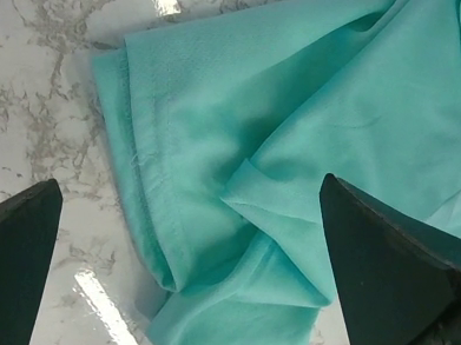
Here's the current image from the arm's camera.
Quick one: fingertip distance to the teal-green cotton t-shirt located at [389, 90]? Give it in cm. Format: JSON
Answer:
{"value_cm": 12.8}
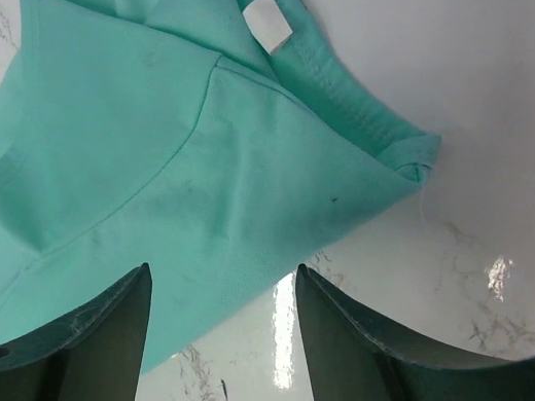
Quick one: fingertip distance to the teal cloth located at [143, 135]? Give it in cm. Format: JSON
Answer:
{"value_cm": 10.8}
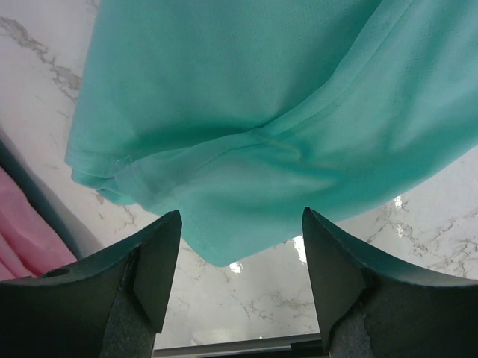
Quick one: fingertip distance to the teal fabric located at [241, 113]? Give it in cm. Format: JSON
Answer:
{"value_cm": 6.5}
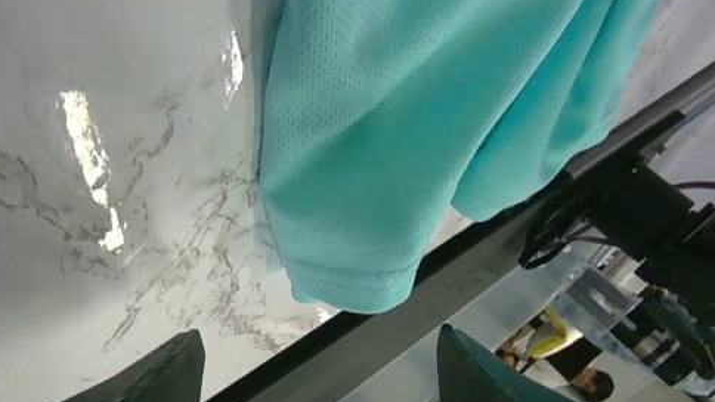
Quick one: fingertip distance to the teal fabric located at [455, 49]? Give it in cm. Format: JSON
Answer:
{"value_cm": 7.9}
